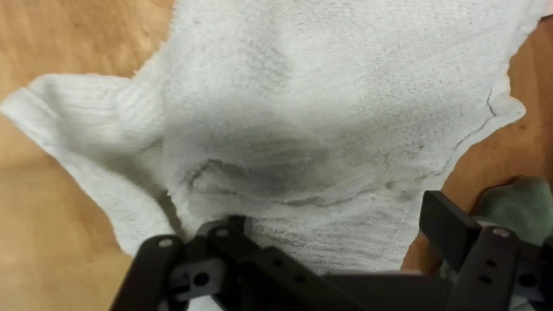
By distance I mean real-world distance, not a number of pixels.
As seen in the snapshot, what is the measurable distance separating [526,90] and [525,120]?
0.065 feet

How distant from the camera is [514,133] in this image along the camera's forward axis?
21.5 centimetres

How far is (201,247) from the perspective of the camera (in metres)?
0.110

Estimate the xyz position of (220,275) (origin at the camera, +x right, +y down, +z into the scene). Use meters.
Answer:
(-0.019, 0.038, 0.103)

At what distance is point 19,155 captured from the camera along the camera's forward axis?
6.93 inches

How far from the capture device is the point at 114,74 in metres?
0.175

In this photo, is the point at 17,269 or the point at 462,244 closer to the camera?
the point at 462,244

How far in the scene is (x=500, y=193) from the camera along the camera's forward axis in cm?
21.5

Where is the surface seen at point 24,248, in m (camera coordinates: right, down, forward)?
(-0.147, 0.053, 0.184)

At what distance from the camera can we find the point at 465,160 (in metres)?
0.214

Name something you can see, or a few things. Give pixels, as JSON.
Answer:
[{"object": "cloth", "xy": [302, 87]}]

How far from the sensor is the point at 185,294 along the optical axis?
0.100 metres

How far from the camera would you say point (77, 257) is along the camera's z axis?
0.619 feet

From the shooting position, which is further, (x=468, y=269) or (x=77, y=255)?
(x=77, y=255)

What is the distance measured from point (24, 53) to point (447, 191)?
0.267 meters

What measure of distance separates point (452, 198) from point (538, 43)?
0.376ft

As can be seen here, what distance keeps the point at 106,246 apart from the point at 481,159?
0.809 ft

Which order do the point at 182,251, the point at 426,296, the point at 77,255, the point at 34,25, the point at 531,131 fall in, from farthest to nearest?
the point at 531,131, the point at 77,255, the point at 34,25, the point at 182,251, the point at 426,296
